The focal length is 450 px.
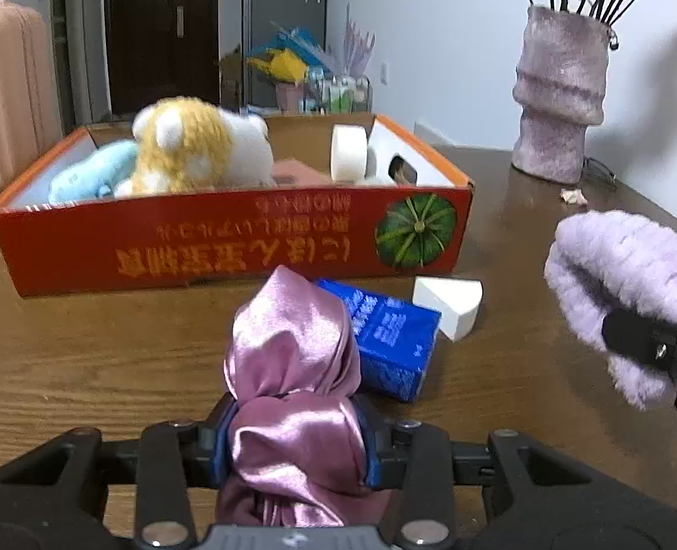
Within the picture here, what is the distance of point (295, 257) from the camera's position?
0.961ft

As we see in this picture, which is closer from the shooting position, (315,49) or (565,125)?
(565,125)

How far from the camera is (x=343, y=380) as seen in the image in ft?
0.457

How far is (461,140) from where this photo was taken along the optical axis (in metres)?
1.252

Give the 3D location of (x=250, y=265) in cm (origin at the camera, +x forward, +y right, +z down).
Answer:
(28.9, -5.7, -0.7)

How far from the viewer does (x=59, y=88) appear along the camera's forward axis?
282.2cm

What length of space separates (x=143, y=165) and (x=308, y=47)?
2.304m

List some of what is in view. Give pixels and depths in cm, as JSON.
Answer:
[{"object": "orange cardboard box", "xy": [211, 255], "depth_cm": 27.7}, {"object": "pink satin scrunchie", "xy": [294, 350], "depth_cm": 13.5}, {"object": "white sponge wedge", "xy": [449, 300], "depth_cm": 26.4}, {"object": "yellow-and-white plush toy", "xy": [193, 154], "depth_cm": 25.9}, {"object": "blue carton", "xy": [389, 338], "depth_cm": 21.9}]

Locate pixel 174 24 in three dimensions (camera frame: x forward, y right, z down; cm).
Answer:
(384.7, -162.1, -261.1)

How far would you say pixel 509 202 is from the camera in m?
0.479

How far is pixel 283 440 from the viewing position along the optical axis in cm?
10.9

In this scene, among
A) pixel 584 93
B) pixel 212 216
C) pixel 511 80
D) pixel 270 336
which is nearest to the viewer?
pixel 270 336

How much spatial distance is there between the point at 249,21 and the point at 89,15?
1991mm

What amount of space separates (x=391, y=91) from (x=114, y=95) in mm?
3647

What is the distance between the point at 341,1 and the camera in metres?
2.298

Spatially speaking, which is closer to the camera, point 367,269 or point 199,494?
point 199,494

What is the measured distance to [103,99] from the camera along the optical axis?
12.922 ft

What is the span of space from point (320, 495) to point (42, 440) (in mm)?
154
